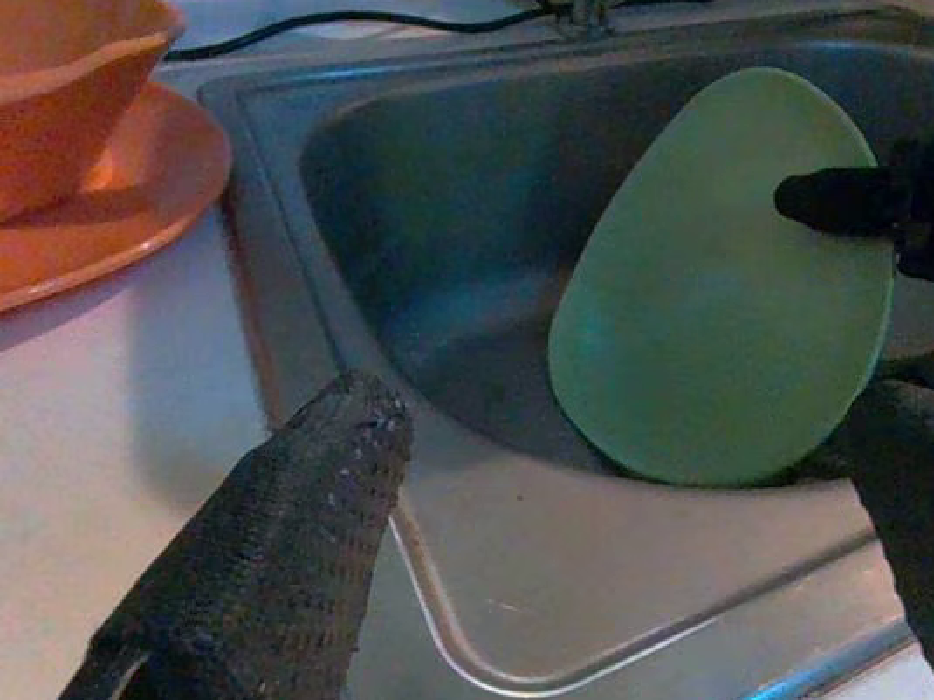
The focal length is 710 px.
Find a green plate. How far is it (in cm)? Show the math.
Position in the image: (720, 327)
Edges: (623, 464), (851, 122)
Apparent span = √((851 - 623)² + (464 - 122)²) = 411 px
True span ≈ 20.9 cm
Distance = focal length · true span / apparent span = 710 · 20.9 / 411 = 36.1 cm
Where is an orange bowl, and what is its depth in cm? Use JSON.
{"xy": [88, 34], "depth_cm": 29.0}
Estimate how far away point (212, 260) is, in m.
0.254
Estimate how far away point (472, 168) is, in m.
0.448
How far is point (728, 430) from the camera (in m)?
0.354
